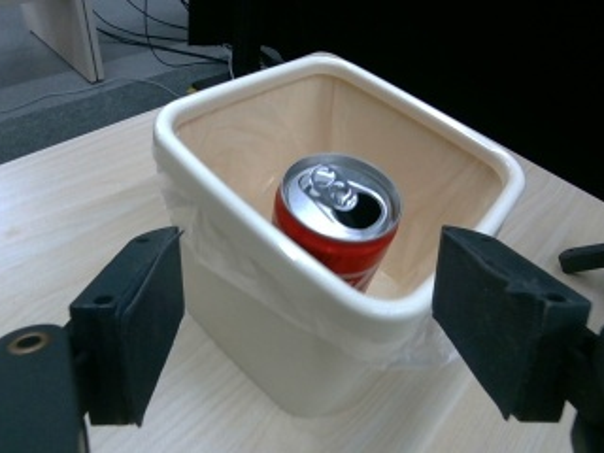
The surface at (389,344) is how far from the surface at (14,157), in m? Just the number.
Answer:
1.425
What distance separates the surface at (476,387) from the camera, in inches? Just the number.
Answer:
11.9
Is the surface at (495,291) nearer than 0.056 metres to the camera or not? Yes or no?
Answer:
no
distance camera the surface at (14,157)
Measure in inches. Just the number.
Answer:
47.8
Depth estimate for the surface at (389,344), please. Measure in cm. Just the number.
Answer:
16.3
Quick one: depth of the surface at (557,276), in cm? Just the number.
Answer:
39.4
